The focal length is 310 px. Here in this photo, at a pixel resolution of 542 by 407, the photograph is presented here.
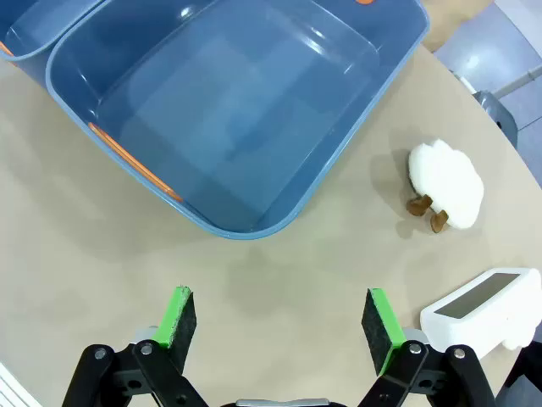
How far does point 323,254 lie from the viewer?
264 millimetres

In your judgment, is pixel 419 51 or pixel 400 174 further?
pixel 419 51

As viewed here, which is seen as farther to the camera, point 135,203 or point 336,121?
point 336,121

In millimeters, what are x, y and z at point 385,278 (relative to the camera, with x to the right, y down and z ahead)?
(108, 65, 272)

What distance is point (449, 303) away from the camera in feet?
0.863

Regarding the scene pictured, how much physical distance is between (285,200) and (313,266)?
3.16 inches

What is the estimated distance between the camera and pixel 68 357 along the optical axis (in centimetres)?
21.1

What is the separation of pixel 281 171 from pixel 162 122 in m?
0.114

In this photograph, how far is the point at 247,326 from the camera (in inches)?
9.65

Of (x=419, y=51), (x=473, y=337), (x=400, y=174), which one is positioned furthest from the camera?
(x=419, y=51)

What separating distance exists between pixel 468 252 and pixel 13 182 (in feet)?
1.587

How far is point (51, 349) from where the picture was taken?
20.9cm

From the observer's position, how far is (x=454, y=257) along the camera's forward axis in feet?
0.950

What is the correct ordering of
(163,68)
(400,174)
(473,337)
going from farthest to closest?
(400,174) > (163,68) > (473,337)

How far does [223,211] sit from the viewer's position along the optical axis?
0.250 m

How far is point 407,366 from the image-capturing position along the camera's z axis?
0.081 m

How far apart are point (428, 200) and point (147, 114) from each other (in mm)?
273

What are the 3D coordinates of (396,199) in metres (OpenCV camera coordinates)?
(0.123, -0.010, 0.285)

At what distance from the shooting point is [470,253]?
0.966 ft

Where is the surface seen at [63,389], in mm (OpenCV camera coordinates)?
(-195, 169, 204)

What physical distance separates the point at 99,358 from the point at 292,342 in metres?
0.194

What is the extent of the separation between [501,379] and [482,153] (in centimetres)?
30.5

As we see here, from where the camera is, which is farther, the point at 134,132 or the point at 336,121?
the point at 336,121
